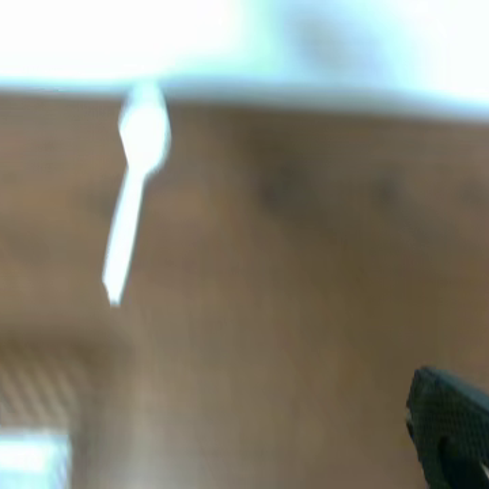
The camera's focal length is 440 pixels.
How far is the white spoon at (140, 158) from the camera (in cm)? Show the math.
Physical size ≈ 15.5 cm
Endpoints: (129, 264), (149, 84)
Size in pixels = √((149 - 129)² + (264 - 84)²) = 181 px
Depth = focal length · physical size / size in pixels = 440 · 15.5 / 181 = 37.7 cm
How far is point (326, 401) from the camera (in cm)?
32.3
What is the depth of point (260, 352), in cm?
33.1
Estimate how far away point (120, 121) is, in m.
0.377
